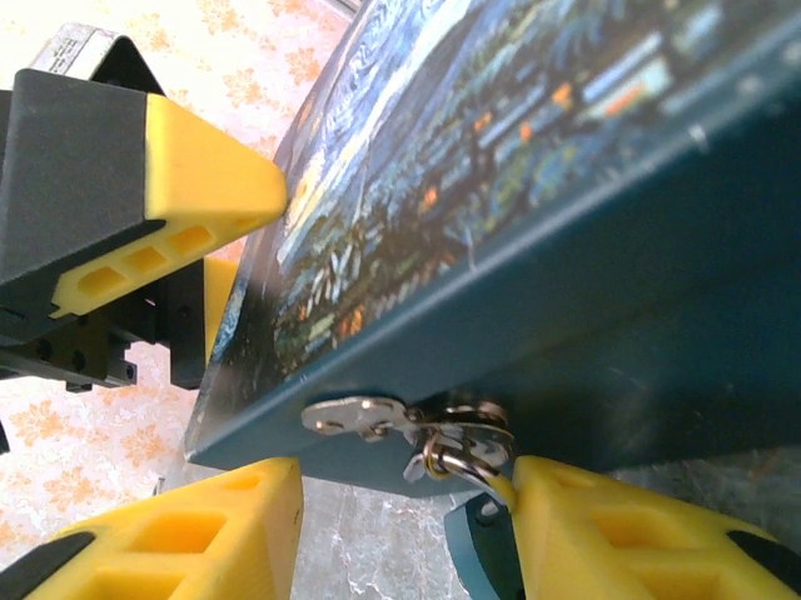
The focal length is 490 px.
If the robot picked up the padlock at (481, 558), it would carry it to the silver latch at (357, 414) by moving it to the left in the frame.
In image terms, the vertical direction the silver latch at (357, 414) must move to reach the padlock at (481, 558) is down.
